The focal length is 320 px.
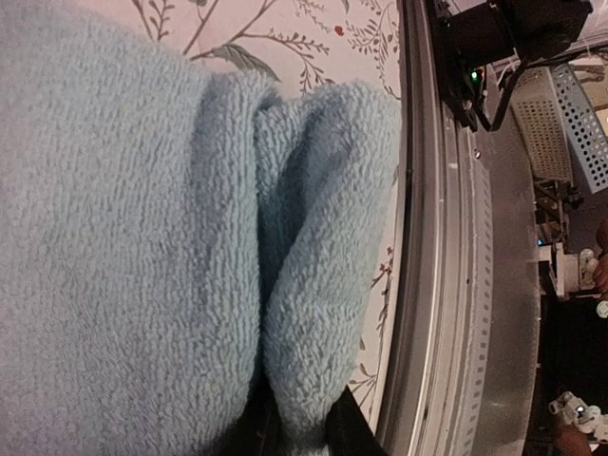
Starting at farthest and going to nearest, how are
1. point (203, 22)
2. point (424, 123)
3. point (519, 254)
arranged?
point (519, 254) > point (424, 123) > point (203, 22)

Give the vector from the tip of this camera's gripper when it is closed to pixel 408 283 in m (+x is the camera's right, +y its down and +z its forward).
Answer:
(0.058, -0.020, 0.073)

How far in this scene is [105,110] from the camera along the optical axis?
0.067 metres

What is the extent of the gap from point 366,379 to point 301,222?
0.292 ft

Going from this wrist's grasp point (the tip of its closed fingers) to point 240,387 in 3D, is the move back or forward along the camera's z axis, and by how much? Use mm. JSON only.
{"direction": "back", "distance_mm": 22}

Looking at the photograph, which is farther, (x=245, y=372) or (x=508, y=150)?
(x=508, y=150)

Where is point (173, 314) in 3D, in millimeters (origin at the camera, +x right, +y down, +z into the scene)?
(-30, 22, 71)

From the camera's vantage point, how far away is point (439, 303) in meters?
0.189

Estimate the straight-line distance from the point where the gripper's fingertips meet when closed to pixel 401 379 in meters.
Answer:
0.091

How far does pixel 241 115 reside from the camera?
8.2 cm

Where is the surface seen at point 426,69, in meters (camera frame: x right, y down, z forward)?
(0.100, -0.123, 0.225)

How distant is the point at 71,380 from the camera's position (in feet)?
0.183

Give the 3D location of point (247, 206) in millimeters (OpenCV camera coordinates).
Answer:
(-13, -4, 79)

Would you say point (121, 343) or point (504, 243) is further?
point (504, 243)

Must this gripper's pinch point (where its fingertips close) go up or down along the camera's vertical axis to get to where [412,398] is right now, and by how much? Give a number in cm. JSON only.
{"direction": "down", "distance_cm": 4.9}

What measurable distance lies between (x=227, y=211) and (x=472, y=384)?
24.9 centimetres

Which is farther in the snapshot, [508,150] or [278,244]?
[508,150]

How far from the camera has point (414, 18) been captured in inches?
9.48

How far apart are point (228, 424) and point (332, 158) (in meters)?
0.072

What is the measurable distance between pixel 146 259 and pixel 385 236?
0.369 ft

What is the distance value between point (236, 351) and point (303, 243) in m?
0.031

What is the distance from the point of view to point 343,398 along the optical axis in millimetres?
72

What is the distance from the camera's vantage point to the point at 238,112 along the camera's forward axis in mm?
82

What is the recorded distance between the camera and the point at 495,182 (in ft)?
1.025

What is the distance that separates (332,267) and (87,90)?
0.074m

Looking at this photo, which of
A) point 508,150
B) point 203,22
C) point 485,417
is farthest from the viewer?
point 508,150

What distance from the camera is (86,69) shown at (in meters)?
0.062
